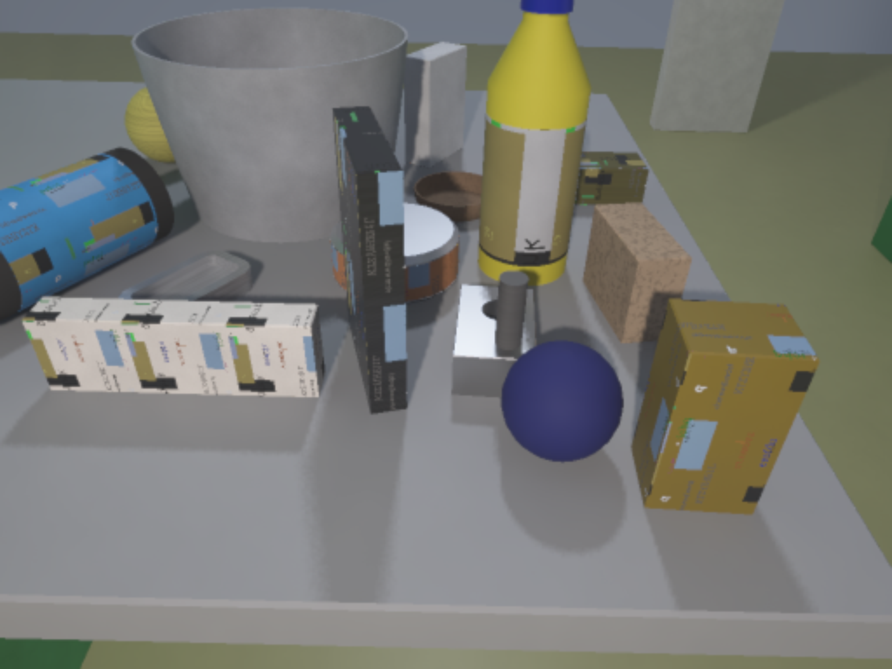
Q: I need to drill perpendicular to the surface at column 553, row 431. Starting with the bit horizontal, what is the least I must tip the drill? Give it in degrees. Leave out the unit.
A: 11
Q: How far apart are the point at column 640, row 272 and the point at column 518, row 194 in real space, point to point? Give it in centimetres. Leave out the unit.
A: 9.3
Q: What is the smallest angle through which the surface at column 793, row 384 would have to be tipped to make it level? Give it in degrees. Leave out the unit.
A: 90
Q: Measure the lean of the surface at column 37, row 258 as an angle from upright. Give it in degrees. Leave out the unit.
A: 9
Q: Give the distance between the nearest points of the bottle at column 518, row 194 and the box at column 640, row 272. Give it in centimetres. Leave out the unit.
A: 1.5
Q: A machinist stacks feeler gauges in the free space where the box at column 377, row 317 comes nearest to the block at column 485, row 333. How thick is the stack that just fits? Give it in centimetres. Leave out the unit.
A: 2.6
